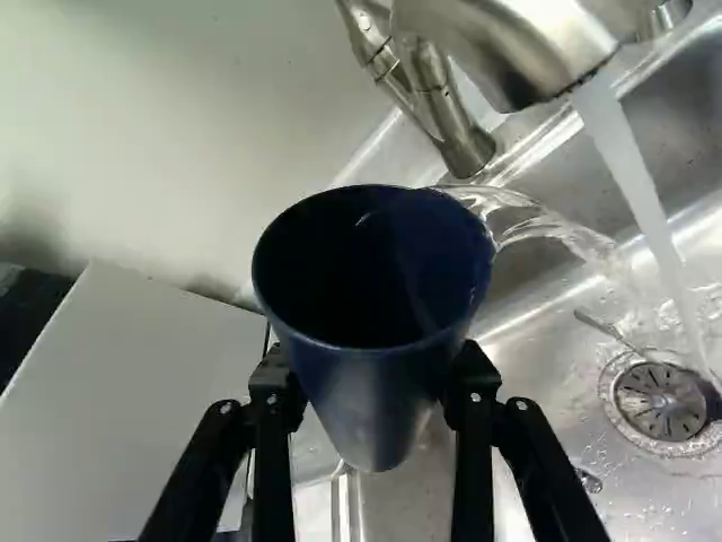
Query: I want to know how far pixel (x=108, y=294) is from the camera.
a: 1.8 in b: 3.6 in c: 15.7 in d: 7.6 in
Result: c: 15.7 in
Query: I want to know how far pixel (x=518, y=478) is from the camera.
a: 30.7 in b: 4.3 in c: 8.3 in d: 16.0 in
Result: b: 4.3 in
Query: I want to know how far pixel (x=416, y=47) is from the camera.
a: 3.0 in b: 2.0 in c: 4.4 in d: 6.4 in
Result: d: 6.4 in
